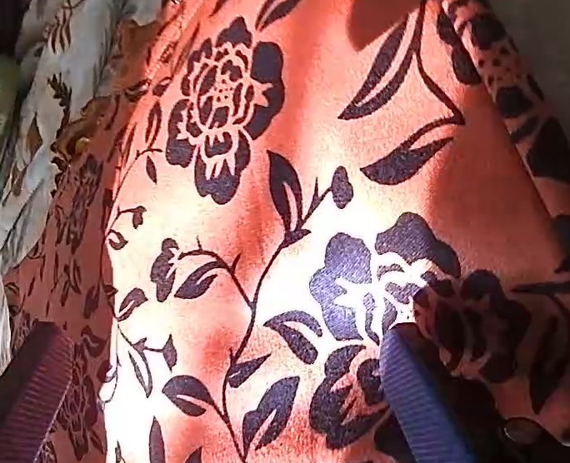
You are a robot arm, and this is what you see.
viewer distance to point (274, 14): 180mm.
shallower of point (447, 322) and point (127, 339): Point (447, 322).
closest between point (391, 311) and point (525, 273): Point (525, 273).
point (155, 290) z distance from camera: 224mm.
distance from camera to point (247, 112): 193mm.
